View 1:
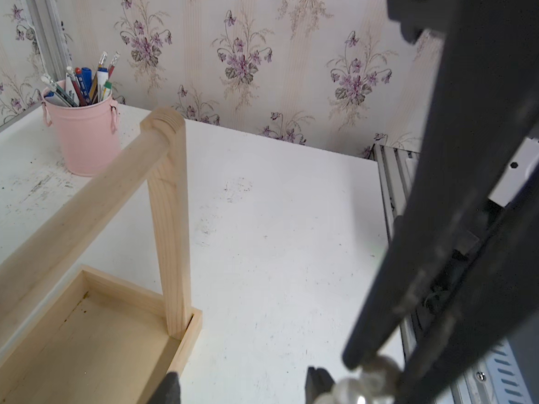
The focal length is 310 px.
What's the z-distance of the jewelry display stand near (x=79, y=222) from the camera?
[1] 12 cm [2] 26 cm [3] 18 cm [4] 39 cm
1
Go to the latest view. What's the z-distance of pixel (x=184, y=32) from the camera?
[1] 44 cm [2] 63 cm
2
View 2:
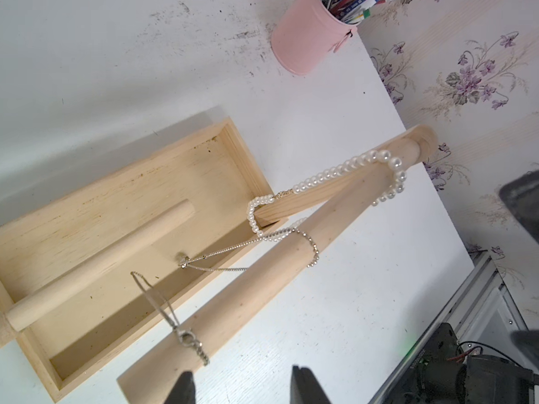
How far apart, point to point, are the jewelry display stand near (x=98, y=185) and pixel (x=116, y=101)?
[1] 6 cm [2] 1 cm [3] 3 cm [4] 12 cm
4
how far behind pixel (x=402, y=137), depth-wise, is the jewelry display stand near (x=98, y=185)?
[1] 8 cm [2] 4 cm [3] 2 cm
1
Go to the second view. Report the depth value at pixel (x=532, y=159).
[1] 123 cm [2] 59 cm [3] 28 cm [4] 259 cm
2
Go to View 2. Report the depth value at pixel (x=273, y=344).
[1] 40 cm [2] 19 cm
1
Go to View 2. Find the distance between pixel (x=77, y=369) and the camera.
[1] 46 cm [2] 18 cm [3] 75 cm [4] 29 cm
4
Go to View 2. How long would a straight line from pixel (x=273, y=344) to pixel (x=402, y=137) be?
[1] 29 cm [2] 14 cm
1
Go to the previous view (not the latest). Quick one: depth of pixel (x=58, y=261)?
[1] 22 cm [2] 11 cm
2
